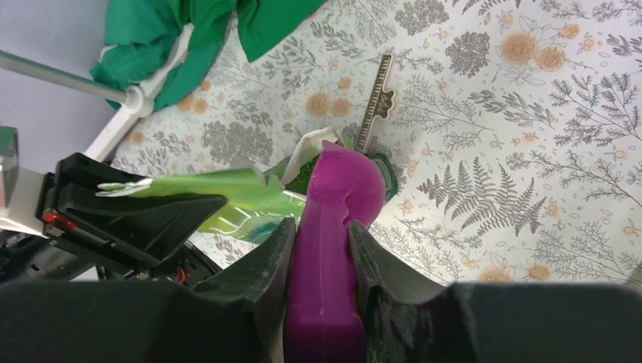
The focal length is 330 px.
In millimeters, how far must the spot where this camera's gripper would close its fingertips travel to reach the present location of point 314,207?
9

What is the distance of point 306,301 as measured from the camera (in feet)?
0.319

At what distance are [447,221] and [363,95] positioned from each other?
222 millimetres

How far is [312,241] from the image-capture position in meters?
0.125

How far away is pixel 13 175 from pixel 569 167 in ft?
1.786

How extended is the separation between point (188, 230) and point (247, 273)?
0.246 meters

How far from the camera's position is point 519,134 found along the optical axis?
1.383 feet

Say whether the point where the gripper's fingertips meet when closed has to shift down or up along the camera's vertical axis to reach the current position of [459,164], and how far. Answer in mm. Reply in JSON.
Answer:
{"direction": "up", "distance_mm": 47}

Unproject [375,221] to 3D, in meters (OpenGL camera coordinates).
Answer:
(0.077, -0.055, -0.488)

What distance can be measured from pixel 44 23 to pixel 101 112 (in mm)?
190

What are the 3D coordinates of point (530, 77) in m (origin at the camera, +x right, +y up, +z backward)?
(0.266, 0.139, -0.418)

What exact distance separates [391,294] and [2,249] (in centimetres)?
32.4

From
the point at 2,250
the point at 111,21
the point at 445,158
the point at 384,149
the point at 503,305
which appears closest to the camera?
the point at 503,305

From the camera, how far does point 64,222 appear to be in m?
0.231

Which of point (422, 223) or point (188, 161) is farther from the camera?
point (188, 161)

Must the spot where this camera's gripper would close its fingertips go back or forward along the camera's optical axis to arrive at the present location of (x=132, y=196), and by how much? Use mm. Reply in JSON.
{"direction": "forward", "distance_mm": 120}

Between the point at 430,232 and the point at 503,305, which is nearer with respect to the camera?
the point at 503,305

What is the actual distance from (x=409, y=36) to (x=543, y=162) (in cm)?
25.1

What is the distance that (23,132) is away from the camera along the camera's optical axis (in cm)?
59.0

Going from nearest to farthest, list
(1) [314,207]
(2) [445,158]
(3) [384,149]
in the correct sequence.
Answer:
(1) [314,207] < (2) [445,158] < (3) [384,149]

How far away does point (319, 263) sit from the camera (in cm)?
11.3

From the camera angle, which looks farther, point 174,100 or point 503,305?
point 174,100

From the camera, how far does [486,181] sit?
43.5 cm

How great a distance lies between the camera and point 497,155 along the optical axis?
430 millimetres

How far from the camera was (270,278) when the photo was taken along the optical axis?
0.260 feet

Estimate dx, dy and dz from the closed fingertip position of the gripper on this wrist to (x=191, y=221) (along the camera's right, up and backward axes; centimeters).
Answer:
(-12.1, -1.5, -15.1)

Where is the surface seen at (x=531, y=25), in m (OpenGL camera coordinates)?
(0.269, 0.207, -0.419)
